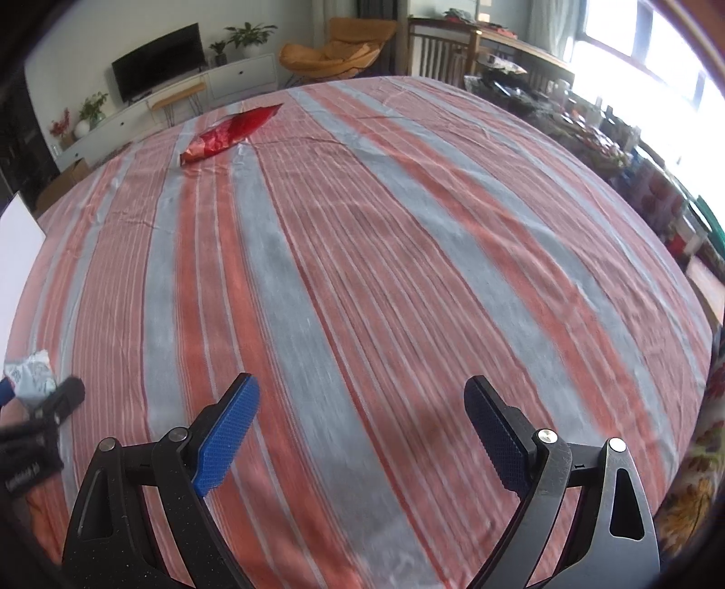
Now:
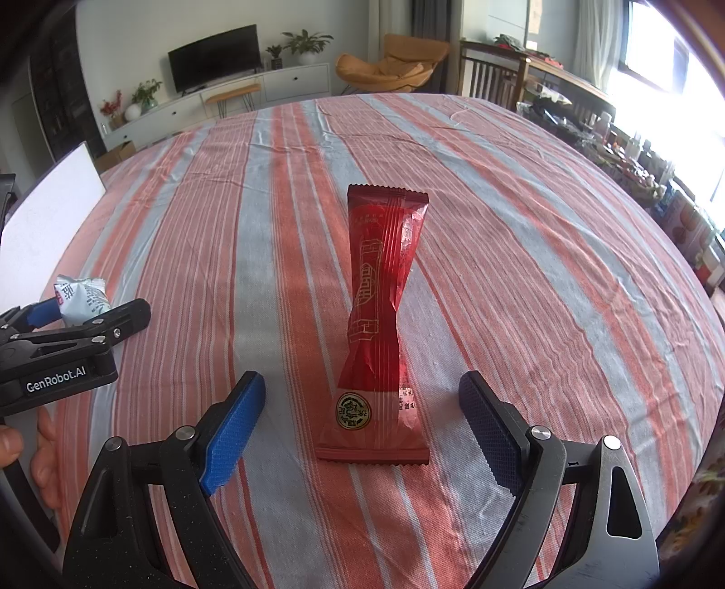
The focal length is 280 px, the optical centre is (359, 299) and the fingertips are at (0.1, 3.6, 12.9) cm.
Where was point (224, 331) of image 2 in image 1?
[139, 405]
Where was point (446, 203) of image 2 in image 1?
[360, 220]
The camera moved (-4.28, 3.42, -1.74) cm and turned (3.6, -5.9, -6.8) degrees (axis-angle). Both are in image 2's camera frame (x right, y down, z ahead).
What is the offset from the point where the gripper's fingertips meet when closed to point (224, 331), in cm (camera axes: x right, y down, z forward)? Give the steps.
In image 1: (139, 405)
Lens distortion: too large to triangulate
Depth ~ 13.6 cm
Right of the camera ~ -7.2 cm
Down from the camera ~ 1.7 cm
From the fingertips = (right, down, depth) - fingertips = (-7.2, 1.7, 13.6) - (0.1, 3.6, 12.9) = (-7.3, -1.9, 0.7) cm
Between the fingers? no
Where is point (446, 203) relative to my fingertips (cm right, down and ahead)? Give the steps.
In image 1: (360, 220)
Lens distortion: too large to triangulate
Depth ~ 20.0 cm
Right of the camera ~ 6.8 cm
Down from the camera ~ -7.5 cm
From the fingertips = (right, down, depth) - fingertips = (6.8, -7.5, 20.0) - (0.1, 3.6, 12.9) = (6.7, -11.1, 7.1) cm
Between the fingers? no
